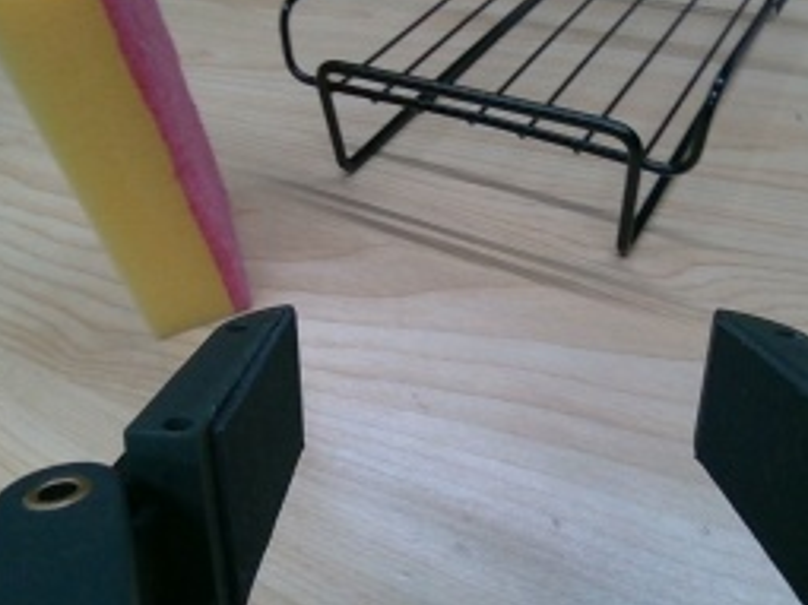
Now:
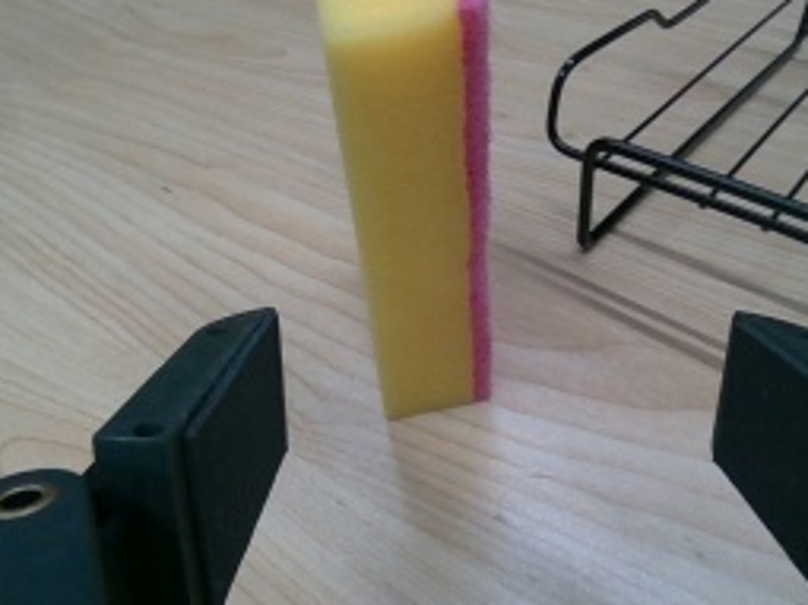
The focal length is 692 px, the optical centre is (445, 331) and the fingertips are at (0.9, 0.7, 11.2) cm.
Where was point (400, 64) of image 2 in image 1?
out of view
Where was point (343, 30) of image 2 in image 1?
out of view
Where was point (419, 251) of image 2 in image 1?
[121, 167]
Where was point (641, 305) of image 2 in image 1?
[396, 213]
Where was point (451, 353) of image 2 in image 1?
[195, 267]
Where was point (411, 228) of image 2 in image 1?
[104, 145]
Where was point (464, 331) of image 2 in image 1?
[197, 243]
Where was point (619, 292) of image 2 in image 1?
[376, 204]
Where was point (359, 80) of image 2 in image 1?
out of view
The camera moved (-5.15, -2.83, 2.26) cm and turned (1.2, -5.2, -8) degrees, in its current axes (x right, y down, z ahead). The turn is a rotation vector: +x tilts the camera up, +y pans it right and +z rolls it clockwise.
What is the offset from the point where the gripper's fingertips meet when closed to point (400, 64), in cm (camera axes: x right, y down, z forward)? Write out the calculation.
Same point in image 1: out of view, so can't triangulate
Depth: about 12.1 cm
Right of the camera = (x - centre x) * depth / focal length = (400 - 445) * 12.1 / 692 = -0.8 cm
Down from the camera = (y - centre y) * depth / focal length = (64 - 331) * 12.1 / 692 = -4.7 cm
Offset = (right, down, depth) - fingertips = (-0.8, -4.7, 12.1) - (0.9, 0.7, 11.2) = (-1.7, -5.4, 0.9) cm
Would closing now pinch that exact spot? no
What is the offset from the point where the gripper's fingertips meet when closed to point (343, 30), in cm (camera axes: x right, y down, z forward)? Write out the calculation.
Same point in image 1: out of view, so can't triangulate
Depth: about 11.8 cm
Right of the camera = (x - centre x) * depth / focal length = (343 - 445) * 11.8 / 692 = -1.7 cm
Down from the camera = (y - centre y) * depth / focal length = (30 - 331) * 11.8 / 692 = -5.1 cm
Offset = (right, down, depth) - fingertips = (-1.7, -5.1, 11.8) - (0.9, 0.7, 11.2) = (-2.6, -5.8, 0.6) cm
Would closing now pinch that exact spot? no
